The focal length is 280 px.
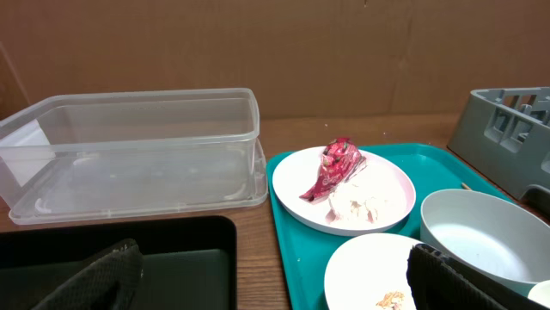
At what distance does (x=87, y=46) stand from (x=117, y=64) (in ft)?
0.179

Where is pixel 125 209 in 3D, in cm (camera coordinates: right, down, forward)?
(-19.0, 6.7, 34.9)

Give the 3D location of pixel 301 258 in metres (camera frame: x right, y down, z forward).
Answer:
(0.026, 0.107, 0.291)

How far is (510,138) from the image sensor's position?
394mm

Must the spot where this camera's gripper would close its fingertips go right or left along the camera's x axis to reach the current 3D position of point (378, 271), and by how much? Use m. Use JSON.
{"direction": "right", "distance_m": 0.098}

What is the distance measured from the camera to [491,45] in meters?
0.580

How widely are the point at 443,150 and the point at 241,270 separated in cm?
38.0

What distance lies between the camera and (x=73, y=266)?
0.281 metres

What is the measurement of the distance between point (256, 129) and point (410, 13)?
431mm

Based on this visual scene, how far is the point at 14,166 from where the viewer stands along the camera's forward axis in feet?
0.973

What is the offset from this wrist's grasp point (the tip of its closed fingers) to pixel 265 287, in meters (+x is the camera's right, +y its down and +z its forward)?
(-0.009, 0.092, 0.171)

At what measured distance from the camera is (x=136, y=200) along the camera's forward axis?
34.5 centimetres

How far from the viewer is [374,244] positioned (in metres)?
0.257

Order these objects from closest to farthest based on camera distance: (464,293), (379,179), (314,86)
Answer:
(464,293)
(379,179)
(314,86)

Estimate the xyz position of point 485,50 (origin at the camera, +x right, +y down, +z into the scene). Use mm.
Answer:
(441, -223, 584)

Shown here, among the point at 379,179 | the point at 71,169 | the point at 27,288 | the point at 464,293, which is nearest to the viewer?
the point at 464,293

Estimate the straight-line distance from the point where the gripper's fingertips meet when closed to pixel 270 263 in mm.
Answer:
208

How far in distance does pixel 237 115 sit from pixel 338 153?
16.7cm

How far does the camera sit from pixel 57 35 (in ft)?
1.614

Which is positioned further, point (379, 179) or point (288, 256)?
point (379, 179)

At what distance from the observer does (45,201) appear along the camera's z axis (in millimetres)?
331

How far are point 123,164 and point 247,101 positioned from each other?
0.200m

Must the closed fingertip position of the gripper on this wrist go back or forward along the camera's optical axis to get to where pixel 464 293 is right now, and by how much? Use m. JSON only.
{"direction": "back", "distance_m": 0.027}

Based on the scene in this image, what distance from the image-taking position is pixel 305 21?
20.57 inches

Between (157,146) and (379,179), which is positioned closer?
(157,146)

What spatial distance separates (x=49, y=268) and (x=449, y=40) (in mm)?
739
